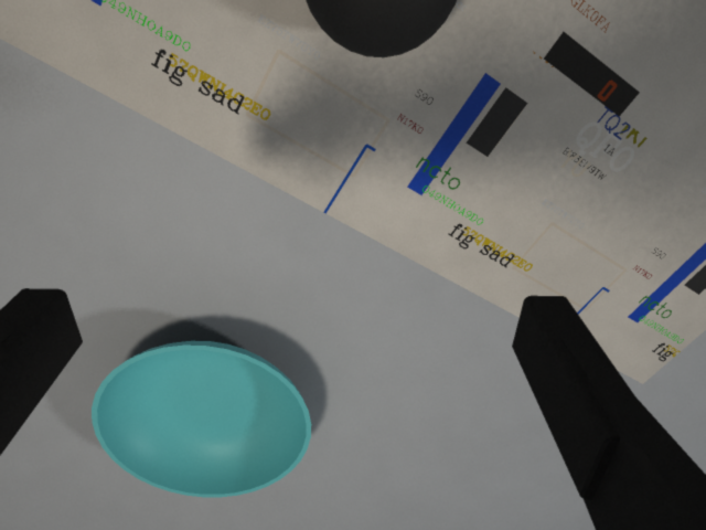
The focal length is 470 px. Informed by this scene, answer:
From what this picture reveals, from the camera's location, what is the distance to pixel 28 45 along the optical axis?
200 millimetres

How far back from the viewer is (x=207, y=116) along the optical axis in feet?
0.712

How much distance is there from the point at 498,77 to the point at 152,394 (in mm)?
262

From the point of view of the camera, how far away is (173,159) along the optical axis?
0.743 ft

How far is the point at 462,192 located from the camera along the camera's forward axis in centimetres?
24.1

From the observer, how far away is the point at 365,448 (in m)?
0.332

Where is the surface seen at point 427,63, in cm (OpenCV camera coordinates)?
(3.3, -8.9, 21.1)

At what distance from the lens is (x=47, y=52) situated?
0.660 ft

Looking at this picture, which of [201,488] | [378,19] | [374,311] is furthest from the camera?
[201,488]

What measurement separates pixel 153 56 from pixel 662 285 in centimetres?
29.3

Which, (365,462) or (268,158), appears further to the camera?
(365,462)

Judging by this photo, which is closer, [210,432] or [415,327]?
[415,327]

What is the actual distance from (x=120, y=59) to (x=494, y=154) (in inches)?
6.89

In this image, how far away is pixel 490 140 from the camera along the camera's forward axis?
22.9 centimetres

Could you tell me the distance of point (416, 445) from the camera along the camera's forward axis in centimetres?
33.3

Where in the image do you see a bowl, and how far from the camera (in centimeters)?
[202,420], 30.5 centimeters

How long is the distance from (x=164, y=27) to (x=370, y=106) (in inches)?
3.66

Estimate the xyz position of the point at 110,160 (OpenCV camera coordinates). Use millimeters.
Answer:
(-115, -50, 225)
